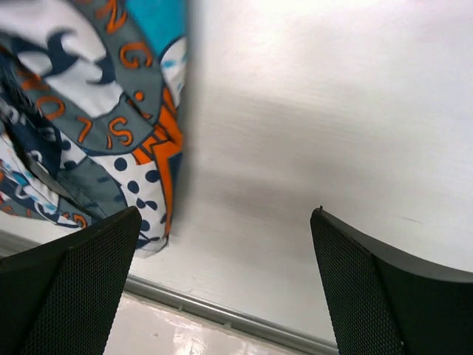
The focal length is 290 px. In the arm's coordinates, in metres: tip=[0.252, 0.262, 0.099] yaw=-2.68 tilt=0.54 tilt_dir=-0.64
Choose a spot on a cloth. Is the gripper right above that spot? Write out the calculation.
Cloth: pixel (60, 177)
Going straight down, the gripper lands at: (257, 161)
Error right in the picture ~ -0.165 m
Error up in the picture ~ -0.022 m
Picture right, in the arm's axes = (cos(yaw), sin(yaw)) = (cos(-2.68), sin(-2.68)) = (-0.895, -0.445)
Picture up, in the arm's axes = (-sin(yaw), cos(yaw)) = (0.445, -0.895)
Move = error right * picture right + error up * picture up = -0.165 * (-0.895, -0.445) + (-0.022) * (0.445, -0.895) = (0.138, 0.093) m
New position = tip + move = (0.252, 0.262) + (0.138, 0.093) = (0.390, 0.355) m
Length of the move = sqrt(0.138**2 + 0.093**2) = 0.166 m
Lined up (within 0.02 m)? 0.166 >= 0.02, so no
